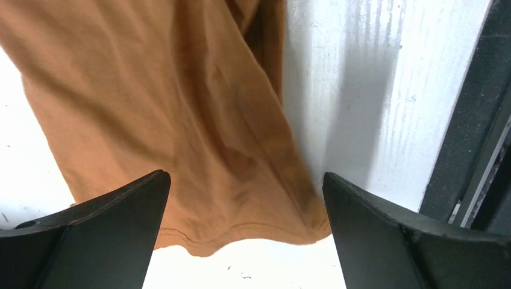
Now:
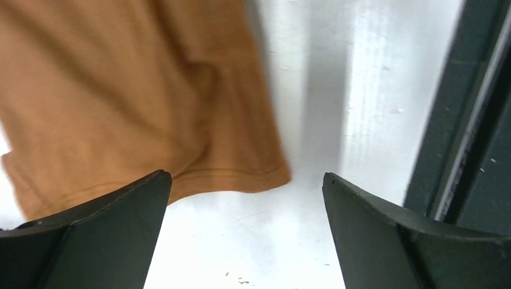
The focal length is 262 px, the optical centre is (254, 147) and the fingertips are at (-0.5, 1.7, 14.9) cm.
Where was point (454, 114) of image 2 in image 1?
[490, 101]
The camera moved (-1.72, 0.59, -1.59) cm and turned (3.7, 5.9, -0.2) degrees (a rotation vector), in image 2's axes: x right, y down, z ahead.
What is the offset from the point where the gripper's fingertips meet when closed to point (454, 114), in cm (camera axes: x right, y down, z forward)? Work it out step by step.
In image 1: (490, 101)
Lens distortion: small
Without the rotation = (490, 101) rotated by (-3.7, -5.9, 0.2) degrees = (444, 122)
Disparity in x = 444 - 454 = -10 px
Pixels from centre = 444 - 254 = 190 px
Depth = (focal length · move right - pixels from centre · move ahead) / disparity = (262 · (-1.72) - 190 · (-1.59)) / (-10) = (-450.64 - (-302.1)) / (-10) = -148.54 / (-10) = 14.9 cm
Right of the camera ≈ 11.6 cm
Down from the camera ≈ -1.9 cm
Offset = (right, down, depth) - fingertips = (11.6, -1.9, 14.9) - (-0.5, 1.7, 14.9) = (12.1, -3.6, 0.0) cm
Is that point where the fingertips would close? no
